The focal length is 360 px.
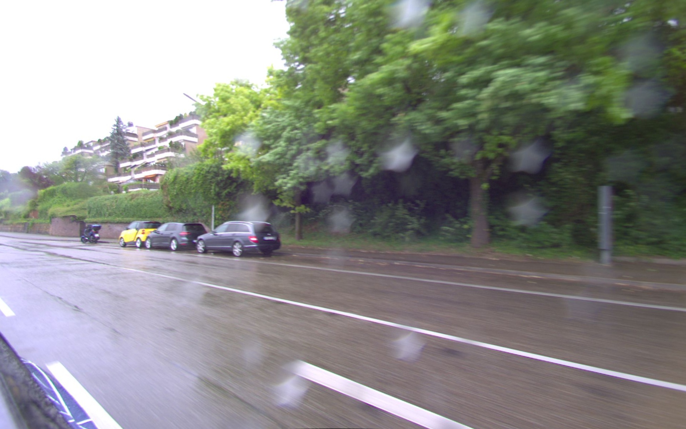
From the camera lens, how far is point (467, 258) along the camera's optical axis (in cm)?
1303

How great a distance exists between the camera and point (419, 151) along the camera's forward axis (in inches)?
560

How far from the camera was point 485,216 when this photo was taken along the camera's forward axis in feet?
45.8

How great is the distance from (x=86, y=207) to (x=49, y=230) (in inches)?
484

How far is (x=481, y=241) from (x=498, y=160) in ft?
13.1

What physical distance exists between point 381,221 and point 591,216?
863 cm

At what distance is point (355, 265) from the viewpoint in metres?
11.6

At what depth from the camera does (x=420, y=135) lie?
8521 millimetres

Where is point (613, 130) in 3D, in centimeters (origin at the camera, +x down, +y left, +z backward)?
(-318, -1092, -1413)

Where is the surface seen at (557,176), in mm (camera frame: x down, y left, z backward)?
(-1649, -10009, -16242)

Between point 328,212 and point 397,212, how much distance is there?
266 inches

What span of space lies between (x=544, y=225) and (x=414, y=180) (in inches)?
228

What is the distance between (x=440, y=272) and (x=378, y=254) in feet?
17.4

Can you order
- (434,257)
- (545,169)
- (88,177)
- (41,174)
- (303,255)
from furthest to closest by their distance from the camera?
1. (88,177)
2. (41,174)
3. (545,169)
4. (303,255)
5. (434,257)

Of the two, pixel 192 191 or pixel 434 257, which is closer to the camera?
pixel 434 257

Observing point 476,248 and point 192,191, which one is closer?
point 476,248

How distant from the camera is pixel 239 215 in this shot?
2318cm

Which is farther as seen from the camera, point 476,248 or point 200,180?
point 200,180

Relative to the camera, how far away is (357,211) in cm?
2112

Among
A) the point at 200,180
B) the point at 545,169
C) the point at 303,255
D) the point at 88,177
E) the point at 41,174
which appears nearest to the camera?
the point at 303,255

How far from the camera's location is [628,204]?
1298 cm

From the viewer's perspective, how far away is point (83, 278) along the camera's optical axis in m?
9.23

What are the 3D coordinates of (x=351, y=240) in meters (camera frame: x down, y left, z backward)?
(1.41, -0.73, -19.41)
